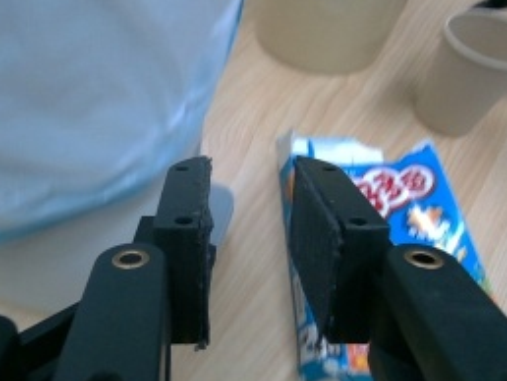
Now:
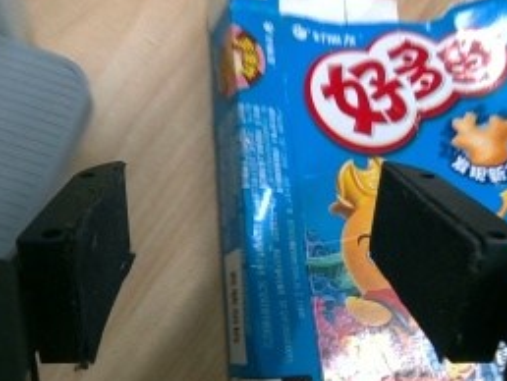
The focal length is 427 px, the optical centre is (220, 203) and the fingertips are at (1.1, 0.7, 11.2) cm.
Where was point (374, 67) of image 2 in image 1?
[366, 185]
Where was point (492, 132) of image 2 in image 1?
[428, 214]
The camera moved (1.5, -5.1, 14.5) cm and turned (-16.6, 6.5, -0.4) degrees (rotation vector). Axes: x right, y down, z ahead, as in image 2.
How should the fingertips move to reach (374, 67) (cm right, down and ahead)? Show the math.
Same point in image 1: (366, 185)
Lens distortion: small
With the camera's turn undone = (366, 185) rotated by (16.6, -6.5, 0.4) degrees = (320, 59)
Parallax in x = 320 - 374 = -54 px
Pixels from centre = 320 - 220 = 100 px
Depth = (focal length * move right - pixels from centre * move ahead) / parallax = (427 * 1.5 - 100 * 14.5) / (-54) = (640.5 - 1450) / (-54) = -809.5 / (-54) = 15.0 cm
Right of the camera = (x - centre x) * depth / focal length = (374 - 220) * 15.0 / 427 = 5.4 cm
Down from the camera = (y - centre y) * depth / focal length = (67 - 203) * 15.0 / 427 = -4.8 cm
From the fingertips = (right, down, depth) - fingertips = (5.4, -4.8, 15.0) - (1.1, 0.7, 11.2) = (4.3, -5.5, 3.8) cm
Would the fingertips close on that exact spot? no
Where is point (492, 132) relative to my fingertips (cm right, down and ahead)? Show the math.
Same point in image 1: (428, 214)
Lens distortion: small
With the camera's turn undone = (428, 214) rotated by (16.6, -6.5, 0.4) degrees = (377, 91)
Parallax in x = 377 - 492 = -115 px
Pixels from centre = 377 - 220 = 157 px
Depth = (focal length * move right - pixels from centre * move ahead) / parallax = (427 * 1.5 - 157 * 14.5) / (-115) = (640.5 - 2276.5) / (-115) = -1636 / (-115) = 14.2 cm
Right of the camera = (x - centre x) * depth / focal length = (492 - 220) * 14.2 / 427 = 9.0 cm
Down from the camera = (y - centre y) * depth / focal length = (132 - 203) * 14.2 / 427 = -2.4 cm
From the fingertips = (right, down, depth) - fingertips = (9.0, -2.4, 14.2) - (1.1, 0.7, 11.2) = (7.9, -3.1, 3.0) cm
Would the fingertips close on that exact spot? no
